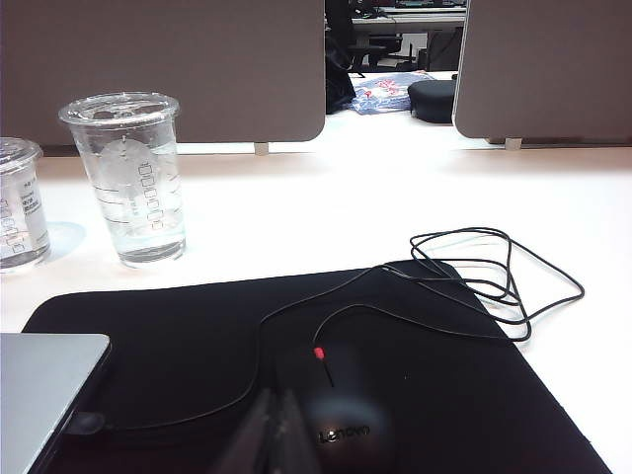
The displacement from the fingertips to the black Lenovo mouse near x=342, y=419 in the end-effector frame is 18 mm right, 128 mm down and 93 mm forward.
